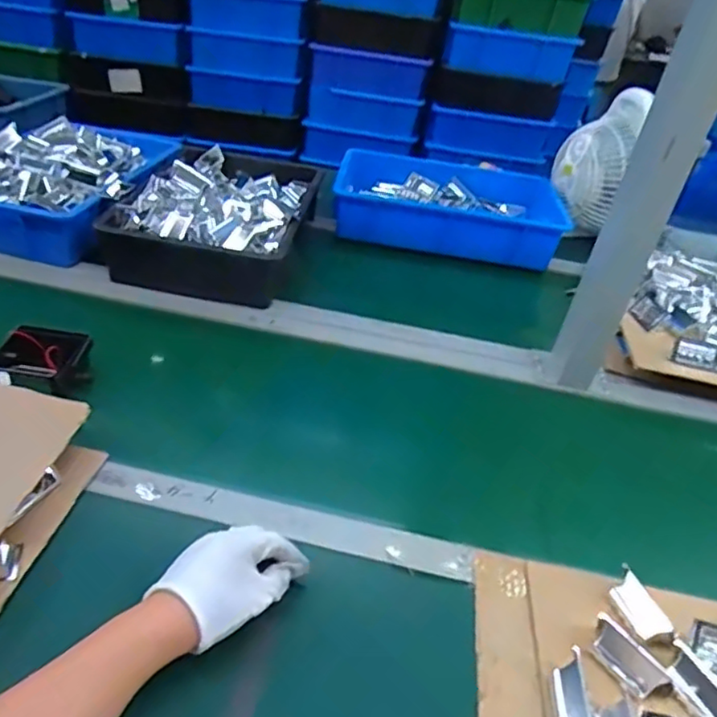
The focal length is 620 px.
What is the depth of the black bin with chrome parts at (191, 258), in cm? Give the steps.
Edges: (97, 218), (313, 217)
True size: about 35.7 cm
Apparent size = sqrt((313 - 97)^2 + (218 - 217)^2) = 216 px
Distance from the camera = focal length * true size / apparent size = 620 * 35.7 / 216 = 102.5 cm
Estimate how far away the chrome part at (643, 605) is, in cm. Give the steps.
Edges: (622, 567), (675, 635)
True size: about 7.2 cm
Apparent size = sqrt((675 - 622)^2 + (635 - 567)^2) = 86 px
Distance from the camera = focal length * true size / apparent size = 620 * 7.2 / 86 = 51.9 cm
